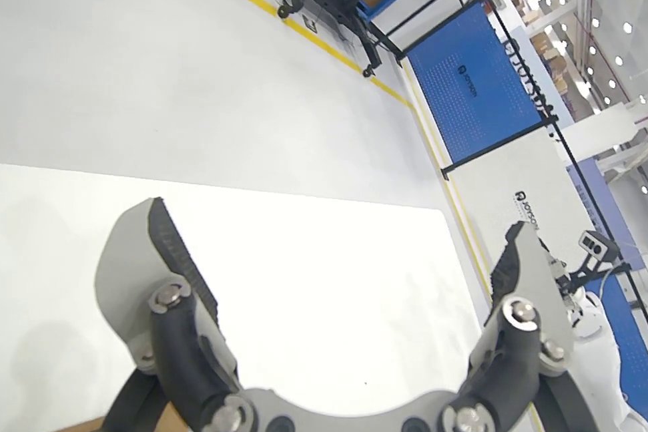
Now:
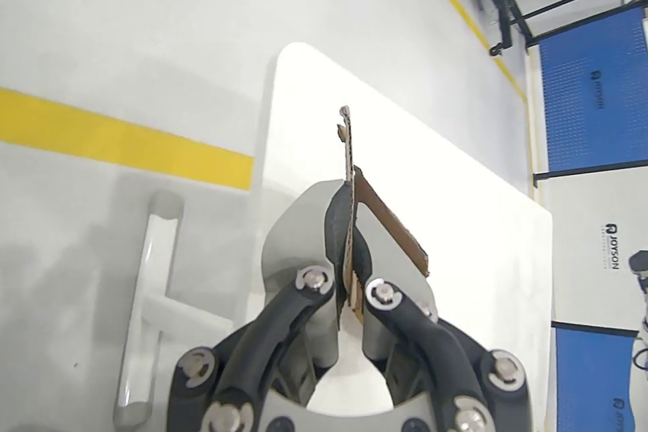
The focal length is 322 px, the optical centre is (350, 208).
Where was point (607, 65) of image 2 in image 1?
[469, 58]
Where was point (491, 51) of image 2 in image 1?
[364, 74]
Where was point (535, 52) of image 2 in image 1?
[407, 63]
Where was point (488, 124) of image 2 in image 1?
[383, 138]
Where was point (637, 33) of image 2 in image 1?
[484, 25]
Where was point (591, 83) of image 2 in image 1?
[461, 77]
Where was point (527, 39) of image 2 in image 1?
[396, 54]
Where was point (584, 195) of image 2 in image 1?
[489, 174]
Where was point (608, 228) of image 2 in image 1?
[518, 196]
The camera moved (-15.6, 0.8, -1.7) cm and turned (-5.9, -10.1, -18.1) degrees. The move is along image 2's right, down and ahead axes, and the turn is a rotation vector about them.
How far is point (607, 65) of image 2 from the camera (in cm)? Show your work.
Same point in image 1: (469, 58)
Lens distortion: too large to triangulate
Estimated depth ≈ 300.2 cm
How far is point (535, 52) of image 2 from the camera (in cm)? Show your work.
Same point in image 1: (407, 63)
Lens distortion: small
Without the rotation = (407, 63) rotated by (5.9, 10.1, 18.1) degrees = (526, 49)
Shift in x = 526 − 535 = -9 px, too small to triangulate
Estimated depth ≈ 351.0 cm
